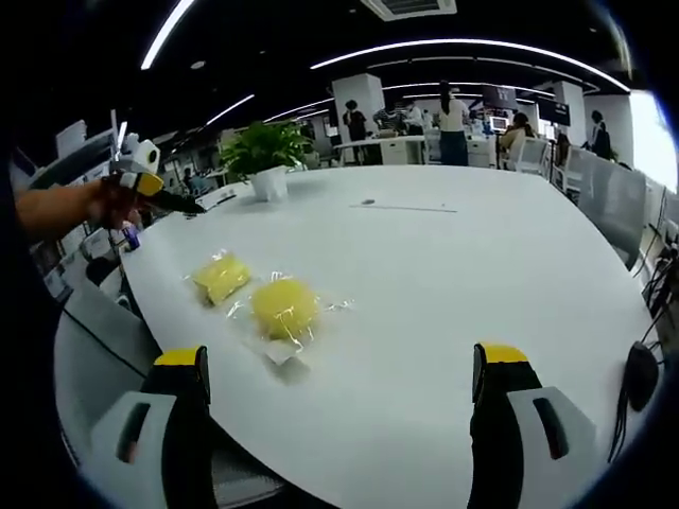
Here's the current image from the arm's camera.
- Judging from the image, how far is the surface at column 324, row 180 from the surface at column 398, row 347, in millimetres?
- approximately 896 millimetres
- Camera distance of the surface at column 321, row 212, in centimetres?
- approximately 61.4 centimetres
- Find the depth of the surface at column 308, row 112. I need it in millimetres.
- approximately 5086 millimetres
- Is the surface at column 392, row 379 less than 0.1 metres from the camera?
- no
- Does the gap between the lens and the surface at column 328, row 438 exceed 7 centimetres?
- yes
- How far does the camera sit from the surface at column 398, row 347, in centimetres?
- approximately 21.3 centimetres
